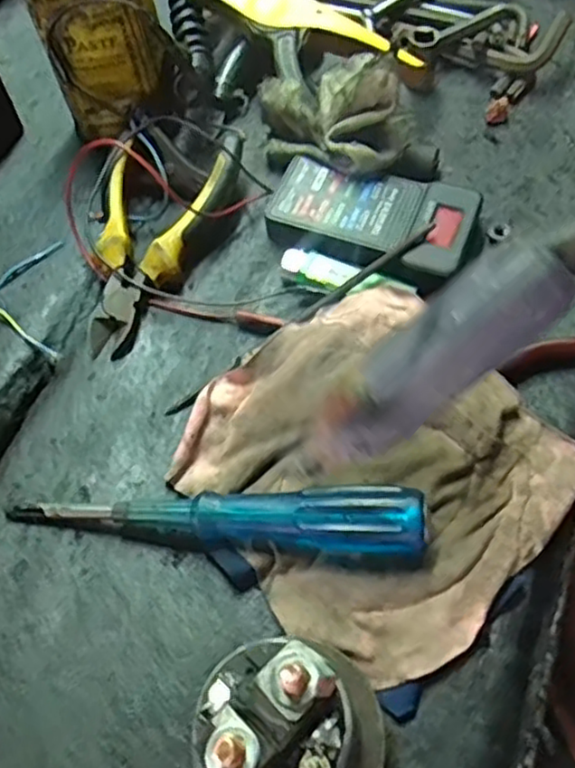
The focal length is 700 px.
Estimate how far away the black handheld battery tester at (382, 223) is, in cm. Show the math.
Edge pixels: (275, 190), (471, 248)
Real size ≈ 12.2 cm
Apparent size = sqrt((471 - 275)^2 + (248 - 190)^2) = 204 px
Distance from the camera = focal length * real size / apparent size = 700 * 12.2 / 204 = 41.9 cm
